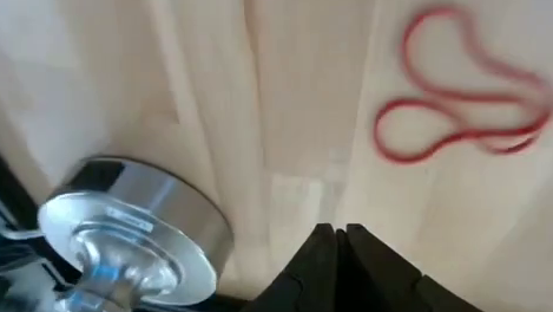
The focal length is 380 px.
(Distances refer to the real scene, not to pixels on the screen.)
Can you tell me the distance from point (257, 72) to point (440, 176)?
10.4 centimetres

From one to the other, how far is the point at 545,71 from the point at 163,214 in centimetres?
19.8

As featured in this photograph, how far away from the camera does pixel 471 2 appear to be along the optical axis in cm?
13.6

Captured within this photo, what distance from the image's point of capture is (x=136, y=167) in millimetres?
233

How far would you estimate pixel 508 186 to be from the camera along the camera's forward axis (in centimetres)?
18.2

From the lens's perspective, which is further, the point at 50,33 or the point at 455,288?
the point at 455,288

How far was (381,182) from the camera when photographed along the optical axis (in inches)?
7.89

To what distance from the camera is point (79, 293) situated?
21.9 cm

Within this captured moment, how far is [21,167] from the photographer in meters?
0.270

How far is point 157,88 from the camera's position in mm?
196

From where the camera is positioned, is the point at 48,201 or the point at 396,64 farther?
the point at 48,201

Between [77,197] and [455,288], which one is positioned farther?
[455,288]

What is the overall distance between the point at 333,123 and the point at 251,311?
13.4 centimetres

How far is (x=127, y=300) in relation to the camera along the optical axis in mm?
227

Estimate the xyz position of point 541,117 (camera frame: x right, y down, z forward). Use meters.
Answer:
(0.112, -0.016, 0.156)

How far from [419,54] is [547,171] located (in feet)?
0.283

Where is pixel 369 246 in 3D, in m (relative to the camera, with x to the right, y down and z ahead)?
(0.021, 0.021, 0.086)

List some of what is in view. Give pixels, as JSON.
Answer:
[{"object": "red band", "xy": [456, 99]}]
